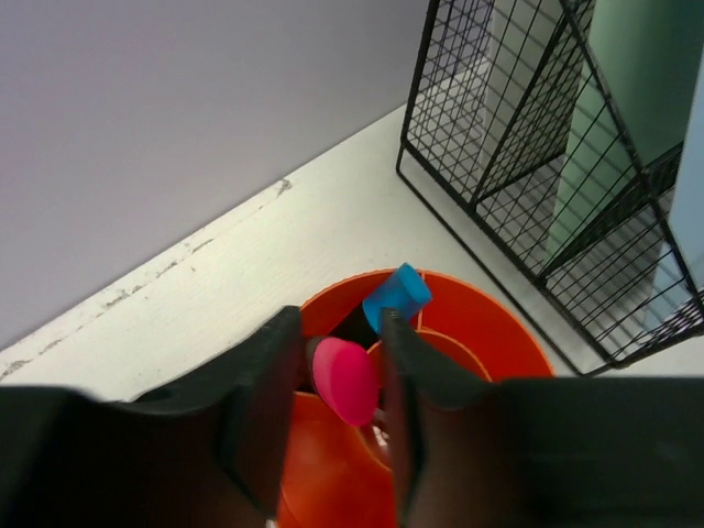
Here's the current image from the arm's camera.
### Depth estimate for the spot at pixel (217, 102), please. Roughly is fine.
27 centimeters.

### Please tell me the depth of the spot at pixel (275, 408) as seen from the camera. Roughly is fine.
10 centimeters.

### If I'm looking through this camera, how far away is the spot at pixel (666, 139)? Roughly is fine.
22 centimeters.

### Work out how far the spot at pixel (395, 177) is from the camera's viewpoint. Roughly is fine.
38 centimeters.

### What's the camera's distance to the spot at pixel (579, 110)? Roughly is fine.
21 centimeters.

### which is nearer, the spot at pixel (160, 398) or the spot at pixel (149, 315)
The spot at pixel (160, 398).

